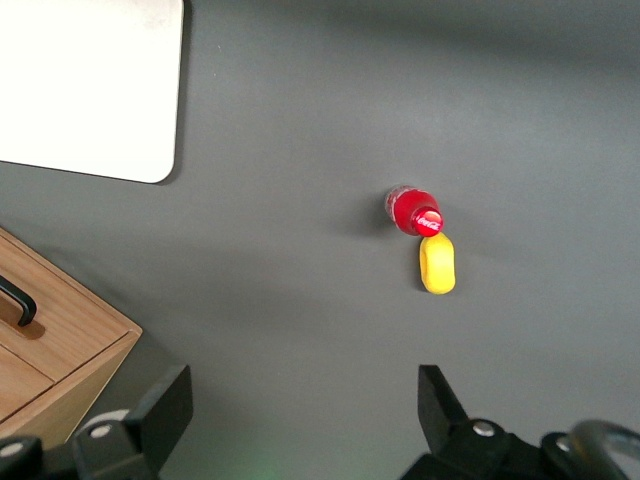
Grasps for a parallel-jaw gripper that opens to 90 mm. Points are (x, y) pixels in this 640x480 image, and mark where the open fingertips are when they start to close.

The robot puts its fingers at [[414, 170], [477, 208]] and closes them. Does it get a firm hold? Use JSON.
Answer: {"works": false, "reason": "misses"}

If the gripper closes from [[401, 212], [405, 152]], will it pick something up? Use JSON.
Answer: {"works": false, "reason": "finger_hits_object"}

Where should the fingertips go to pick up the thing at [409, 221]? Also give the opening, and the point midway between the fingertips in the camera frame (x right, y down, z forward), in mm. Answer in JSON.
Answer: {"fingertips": [[390, 210], [449, 219]], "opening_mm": 64, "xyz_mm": [101, -27, 406]}

